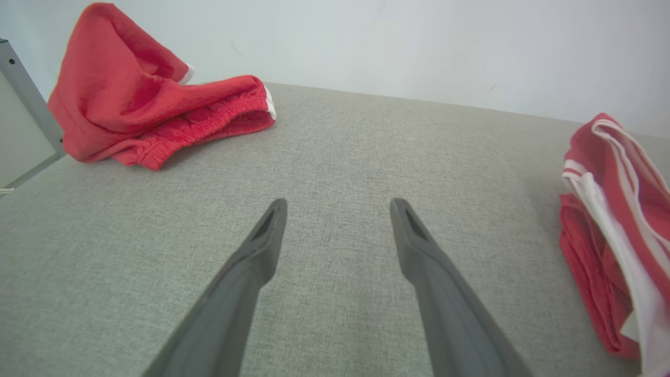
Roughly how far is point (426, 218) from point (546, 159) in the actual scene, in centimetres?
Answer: 18.7 cm
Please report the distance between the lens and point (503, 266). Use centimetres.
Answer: 17.6 cm
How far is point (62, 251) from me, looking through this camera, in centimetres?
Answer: 17.4 cm
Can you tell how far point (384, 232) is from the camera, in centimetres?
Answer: 19.0 cm
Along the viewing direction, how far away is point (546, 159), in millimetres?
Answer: 274 mm
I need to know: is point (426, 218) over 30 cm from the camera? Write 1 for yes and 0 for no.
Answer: 0
